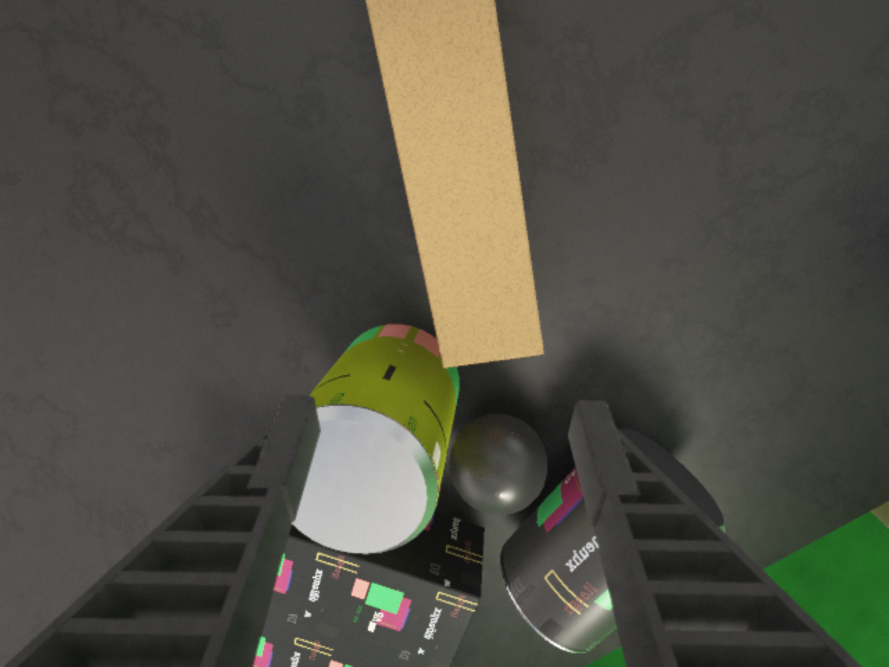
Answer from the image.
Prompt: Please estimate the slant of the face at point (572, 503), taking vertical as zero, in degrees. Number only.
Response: 18

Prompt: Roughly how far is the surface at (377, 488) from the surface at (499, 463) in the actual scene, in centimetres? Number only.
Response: 8.0

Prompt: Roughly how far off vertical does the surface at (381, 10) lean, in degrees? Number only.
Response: 90

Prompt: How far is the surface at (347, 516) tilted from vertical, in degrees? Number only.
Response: 90

